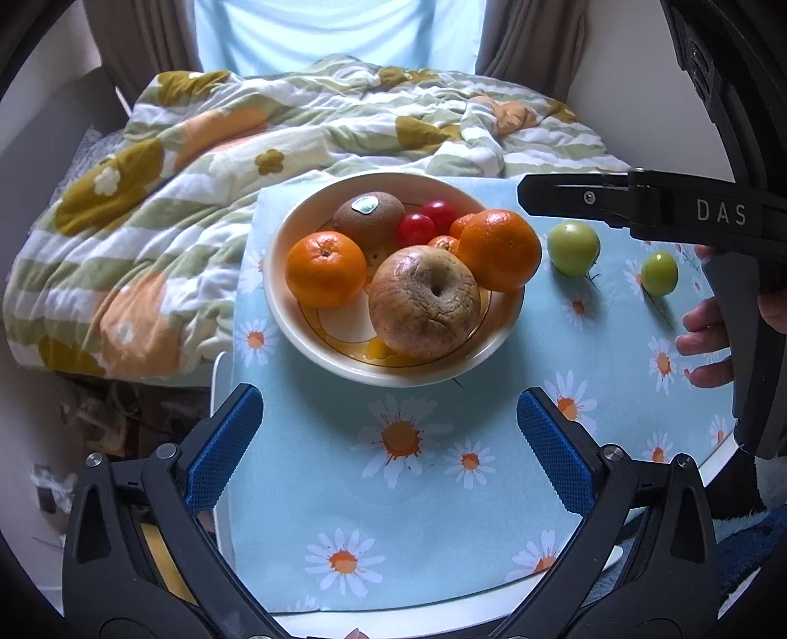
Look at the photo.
How much is the width of the orange at [326, 265]?
[1] 2.2 in [2] 1.0 in [3] 0.5 in [4] 4.8 in
-> 1
Based on this photo, what's the distance between the kiwi at [370, 218] and the orange at [326, 265]?
[1] 5.5 in [2] 8.3 in [3] 3.6 in [4] 2.4 in
-> 4
Which is nearest the camera out of the orange at [326, 265] and the kiwi?
[1] the kiwi [2] the orange
-> 2
